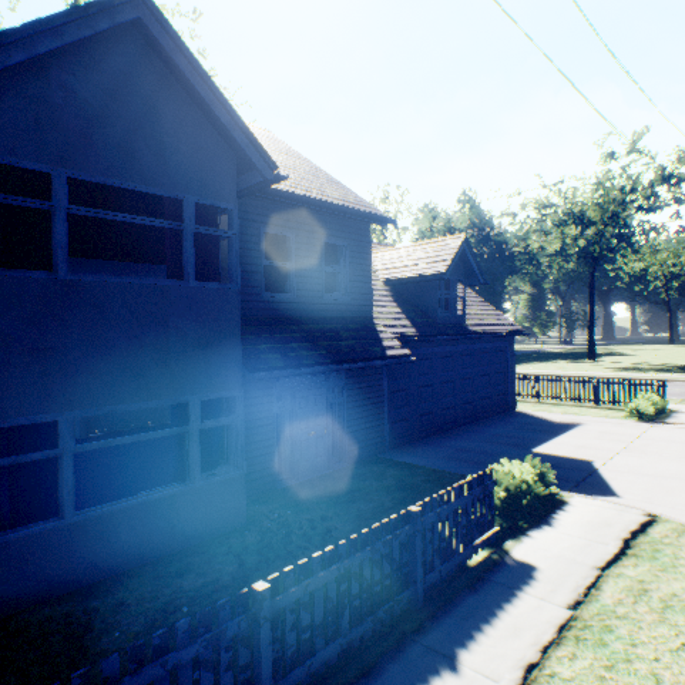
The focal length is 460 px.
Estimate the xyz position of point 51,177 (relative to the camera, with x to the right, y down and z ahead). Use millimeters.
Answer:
(-4136, -2351, 6088)

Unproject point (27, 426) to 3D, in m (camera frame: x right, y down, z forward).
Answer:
(-4.57, 1.22, 6.26)

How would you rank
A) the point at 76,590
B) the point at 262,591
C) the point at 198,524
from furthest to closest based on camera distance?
1. the point at 198,524
2. the point at 76,590
3. the point at 262,591

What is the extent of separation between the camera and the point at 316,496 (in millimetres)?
10131

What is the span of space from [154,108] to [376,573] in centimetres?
768

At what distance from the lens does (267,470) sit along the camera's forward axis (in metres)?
10.4

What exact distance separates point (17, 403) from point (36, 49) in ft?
15.3

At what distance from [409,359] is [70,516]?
843 centimetres

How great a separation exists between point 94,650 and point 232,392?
4.26 m

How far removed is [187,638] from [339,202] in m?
10.6

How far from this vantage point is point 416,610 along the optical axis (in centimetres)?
596

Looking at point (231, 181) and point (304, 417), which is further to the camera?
point (304, 417)

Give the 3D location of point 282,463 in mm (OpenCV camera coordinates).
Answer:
(-1506, 2962, 11163)

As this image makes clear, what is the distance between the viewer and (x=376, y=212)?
13.3 meters

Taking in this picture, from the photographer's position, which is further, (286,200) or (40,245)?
(286,200)

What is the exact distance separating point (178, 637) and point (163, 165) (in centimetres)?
674

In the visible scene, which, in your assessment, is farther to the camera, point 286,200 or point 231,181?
point 286,200

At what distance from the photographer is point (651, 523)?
8536 mm

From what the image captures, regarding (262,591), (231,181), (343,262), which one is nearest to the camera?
(262,591)

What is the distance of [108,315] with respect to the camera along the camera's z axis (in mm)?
6687

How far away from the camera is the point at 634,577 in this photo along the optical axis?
6.72 m

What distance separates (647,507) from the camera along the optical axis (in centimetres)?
937

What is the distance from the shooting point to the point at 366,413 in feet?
43.2
